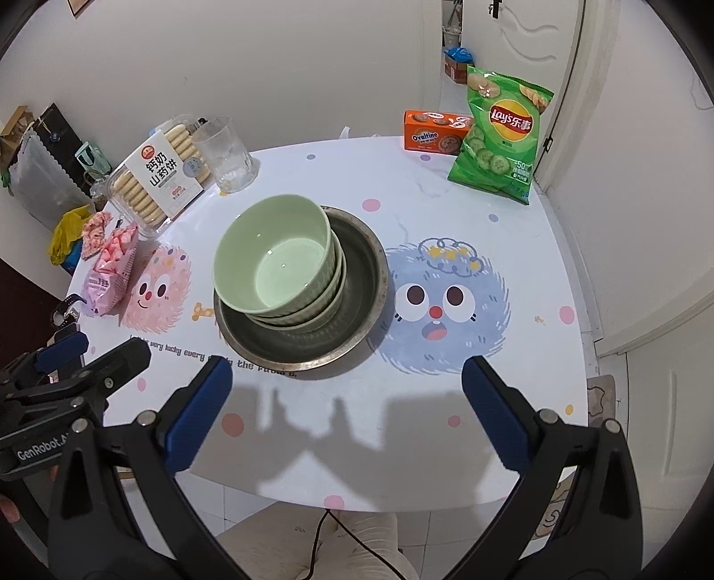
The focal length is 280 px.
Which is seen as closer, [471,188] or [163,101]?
[471,188]

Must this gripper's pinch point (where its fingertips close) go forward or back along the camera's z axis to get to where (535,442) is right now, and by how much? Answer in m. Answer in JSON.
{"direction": "back", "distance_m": 0.077}

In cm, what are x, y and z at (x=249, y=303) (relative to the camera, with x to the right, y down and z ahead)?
(-9.0, 2.2, 24.8)

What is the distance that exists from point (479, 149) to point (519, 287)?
0.645 ft

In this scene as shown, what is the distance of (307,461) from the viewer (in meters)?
0.240

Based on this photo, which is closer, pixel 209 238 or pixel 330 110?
pixel 209 238

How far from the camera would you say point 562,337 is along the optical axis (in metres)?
0.253

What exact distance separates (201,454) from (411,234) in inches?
15.23

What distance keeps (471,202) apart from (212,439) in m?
0.466

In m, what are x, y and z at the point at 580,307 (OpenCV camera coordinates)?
(1.085, 0.127, 0.912)

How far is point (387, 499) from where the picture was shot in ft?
0.693

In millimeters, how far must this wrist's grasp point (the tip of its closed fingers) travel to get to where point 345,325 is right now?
154

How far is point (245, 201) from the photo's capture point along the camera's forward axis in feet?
1.374

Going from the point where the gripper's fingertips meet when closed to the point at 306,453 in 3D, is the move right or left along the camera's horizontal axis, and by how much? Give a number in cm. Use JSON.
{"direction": "left", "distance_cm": 4.1}

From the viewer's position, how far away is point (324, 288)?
0.222 m

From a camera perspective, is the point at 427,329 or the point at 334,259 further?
the point at 427,329

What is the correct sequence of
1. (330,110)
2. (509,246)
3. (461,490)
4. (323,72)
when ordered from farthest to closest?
(330,110)
(323,72)
(509,246)
(461,490)

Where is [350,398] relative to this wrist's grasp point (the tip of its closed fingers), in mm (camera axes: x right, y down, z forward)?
(4, 86, 138)

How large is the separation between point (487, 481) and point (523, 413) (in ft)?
0.790

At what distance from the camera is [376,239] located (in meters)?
0.279

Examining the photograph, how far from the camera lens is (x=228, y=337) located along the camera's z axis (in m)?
0.254

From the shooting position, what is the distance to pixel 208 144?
1.122 feet

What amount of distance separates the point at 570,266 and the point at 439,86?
3.348 feet

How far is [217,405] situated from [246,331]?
19.2 cm

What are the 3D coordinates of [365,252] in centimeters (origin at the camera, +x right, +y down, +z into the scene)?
(2.1, -2.9, 29.2)

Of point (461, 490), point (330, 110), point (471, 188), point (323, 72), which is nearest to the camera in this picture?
point (461, 490)

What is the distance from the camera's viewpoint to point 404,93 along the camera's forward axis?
85.5 centimetres
